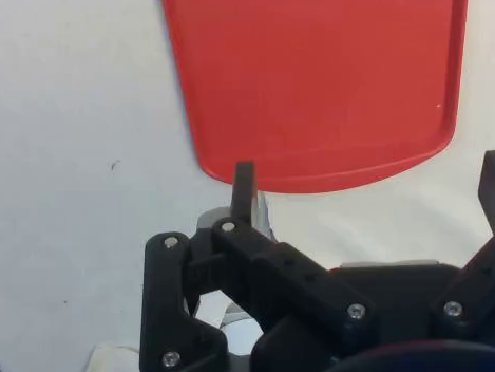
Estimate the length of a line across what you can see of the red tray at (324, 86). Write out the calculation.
Real size ≈ 25.9 cm
Edges: (183, 90), (457, 90)
Size in pixels = 457 − 183 = 274 px
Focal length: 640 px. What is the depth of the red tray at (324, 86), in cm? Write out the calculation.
Distance from the camera = focal length × real size / size in pixels = 640 × 25.9 / 274 = 60.5 cm
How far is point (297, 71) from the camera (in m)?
0.597
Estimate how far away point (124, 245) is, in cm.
73.0
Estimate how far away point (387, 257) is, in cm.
75.6
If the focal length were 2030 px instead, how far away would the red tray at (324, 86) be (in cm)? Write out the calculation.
Distance from the camera = focal length × real size / size in pixels = 2030 × 25.9 / 274 = 191.9 cm
